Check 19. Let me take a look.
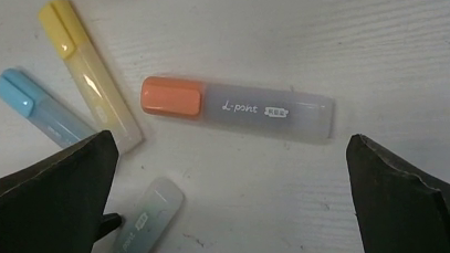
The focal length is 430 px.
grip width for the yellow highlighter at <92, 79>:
2.3 centimeters
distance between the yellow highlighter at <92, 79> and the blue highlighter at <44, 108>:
4.8 centimeters
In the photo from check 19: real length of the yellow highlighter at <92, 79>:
11.6 centimeters
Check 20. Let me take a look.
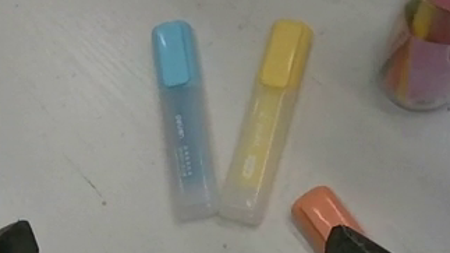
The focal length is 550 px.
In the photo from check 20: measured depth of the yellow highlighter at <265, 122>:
29.2 centimeters
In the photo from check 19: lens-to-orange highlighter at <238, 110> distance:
23.9 centimeters
